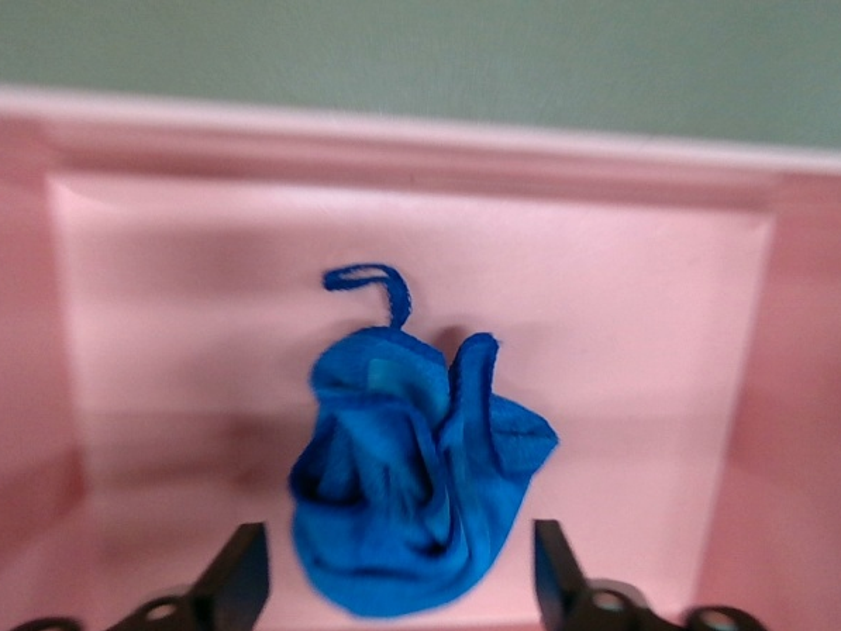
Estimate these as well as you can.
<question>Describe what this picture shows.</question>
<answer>A crumpled blue cloth lies in a pink bin on a green surface, with two black gripper fingers reaching in from the bottom of the view.</answer>
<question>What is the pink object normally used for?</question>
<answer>It is a bin used for holding or storing things.</answer>
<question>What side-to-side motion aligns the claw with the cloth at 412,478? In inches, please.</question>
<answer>0.1 inches right</answer>
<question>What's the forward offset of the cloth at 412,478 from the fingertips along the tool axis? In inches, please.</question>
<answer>1.6 inches</answer>
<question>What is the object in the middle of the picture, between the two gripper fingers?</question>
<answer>It is a crumpled blue cloth with a small hanging loop.</answer>
